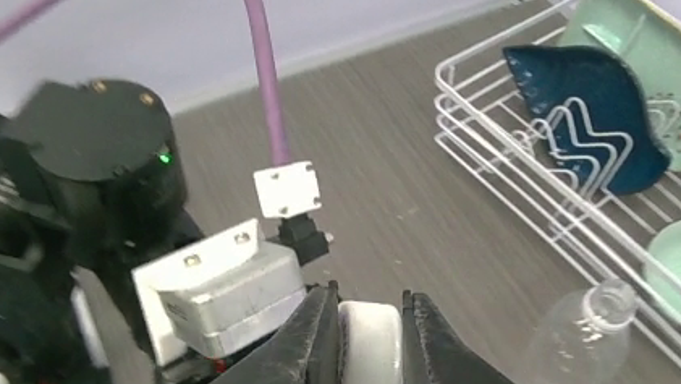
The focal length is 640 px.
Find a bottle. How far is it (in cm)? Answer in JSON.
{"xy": [578, 350], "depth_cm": 42.6}
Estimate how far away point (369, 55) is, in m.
0.813
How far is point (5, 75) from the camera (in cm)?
67.8
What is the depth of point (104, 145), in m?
0.252
